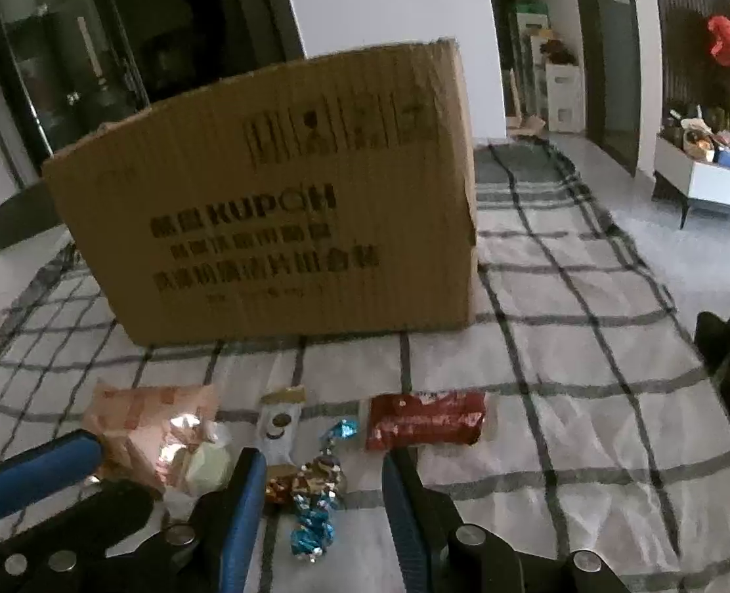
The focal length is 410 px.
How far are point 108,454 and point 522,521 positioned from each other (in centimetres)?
19.1

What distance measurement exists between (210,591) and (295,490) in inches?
3.70

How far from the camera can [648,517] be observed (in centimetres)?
11.8

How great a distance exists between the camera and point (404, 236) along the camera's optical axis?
189 millimetres

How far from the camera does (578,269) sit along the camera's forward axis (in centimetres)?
25.5

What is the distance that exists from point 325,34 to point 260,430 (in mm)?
1253

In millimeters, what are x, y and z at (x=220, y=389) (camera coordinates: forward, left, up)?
(218, 83, -53)

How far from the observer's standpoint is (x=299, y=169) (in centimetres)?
17.2

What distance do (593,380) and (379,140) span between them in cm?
15.5

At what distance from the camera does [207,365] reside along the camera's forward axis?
238mm

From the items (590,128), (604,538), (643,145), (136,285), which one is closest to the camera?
(604,538)

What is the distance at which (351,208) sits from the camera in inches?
7.17

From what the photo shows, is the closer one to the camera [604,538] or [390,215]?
[604,538]

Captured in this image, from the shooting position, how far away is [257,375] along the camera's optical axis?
8.81 inches

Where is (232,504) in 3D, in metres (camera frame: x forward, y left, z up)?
(0.083, 0.031, -0.049)

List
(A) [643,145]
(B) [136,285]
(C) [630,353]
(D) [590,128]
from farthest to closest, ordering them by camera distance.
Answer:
(D) [590,128], (A) [643,145], (B) [136,285], (C) [630,353]

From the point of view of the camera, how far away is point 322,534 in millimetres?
134

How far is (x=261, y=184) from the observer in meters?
0.18

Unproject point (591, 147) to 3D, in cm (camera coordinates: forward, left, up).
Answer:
(260.0, -173.0, 117.4)

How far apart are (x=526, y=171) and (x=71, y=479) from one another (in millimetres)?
455

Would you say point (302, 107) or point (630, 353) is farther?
point (630, 353)

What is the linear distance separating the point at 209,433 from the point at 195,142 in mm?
138

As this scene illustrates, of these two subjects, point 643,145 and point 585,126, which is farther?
point 585,126
